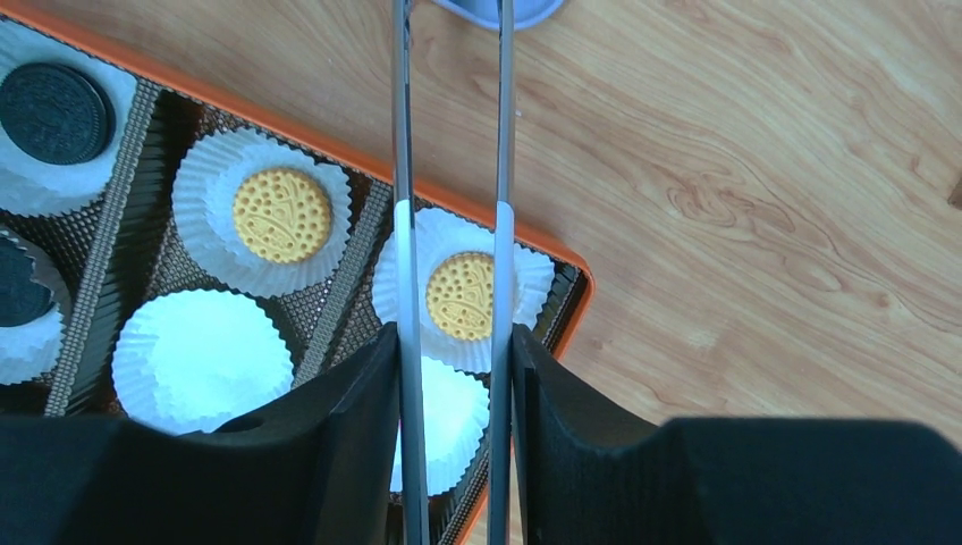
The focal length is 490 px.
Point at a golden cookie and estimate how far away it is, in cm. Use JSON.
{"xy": [281, 204], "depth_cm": 24.5}
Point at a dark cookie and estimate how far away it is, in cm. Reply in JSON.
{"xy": [55, 105], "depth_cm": 22.8}
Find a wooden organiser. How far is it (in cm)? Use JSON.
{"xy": [111, 244], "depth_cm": 21.6}
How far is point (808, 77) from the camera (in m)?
0.264
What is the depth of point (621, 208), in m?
0.275
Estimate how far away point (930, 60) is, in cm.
26.6
